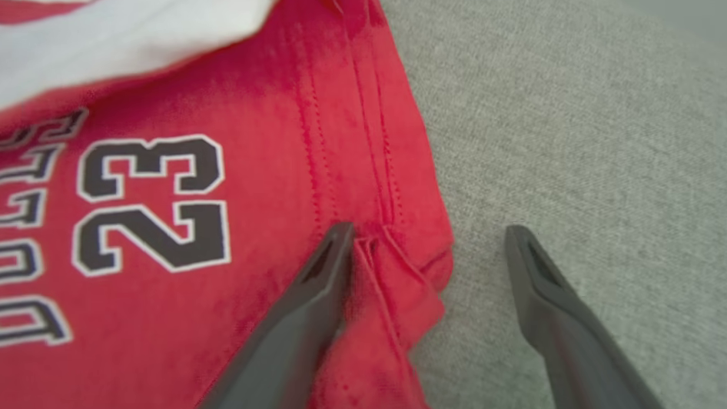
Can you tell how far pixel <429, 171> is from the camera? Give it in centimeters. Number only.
10.9
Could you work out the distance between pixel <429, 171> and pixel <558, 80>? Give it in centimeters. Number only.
6.6
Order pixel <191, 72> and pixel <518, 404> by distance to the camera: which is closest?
pixel <518, 404>
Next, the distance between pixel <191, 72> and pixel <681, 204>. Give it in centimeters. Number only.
15.7
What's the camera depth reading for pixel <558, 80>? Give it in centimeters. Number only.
12.9
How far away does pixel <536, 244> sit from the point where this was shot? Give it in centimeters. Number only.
9.1
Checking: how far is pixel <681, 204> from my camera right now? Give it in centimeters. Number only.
11.1
